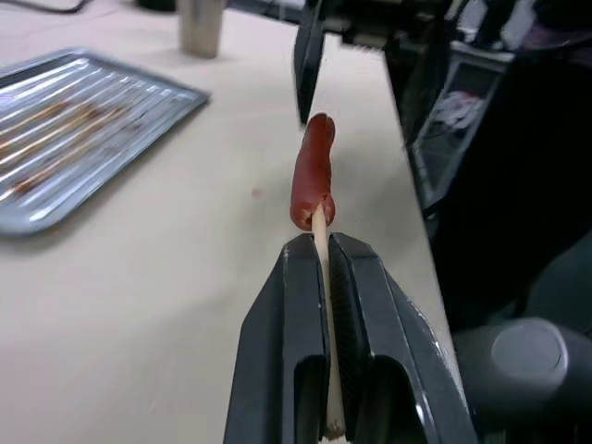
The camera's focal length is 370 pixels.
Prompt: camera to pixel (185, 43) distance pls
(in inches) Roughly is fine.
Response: around 18 in

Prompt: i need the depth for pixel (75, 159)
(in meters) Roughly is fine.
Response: around 0.23 m

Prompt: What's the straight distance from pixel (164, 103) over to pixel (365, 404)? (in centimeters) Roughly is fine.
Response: around 32 cm

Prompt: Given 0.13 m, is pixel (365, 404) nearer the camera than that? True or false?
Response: true

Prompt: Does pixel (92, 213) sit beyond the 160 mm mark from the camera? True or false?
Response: true

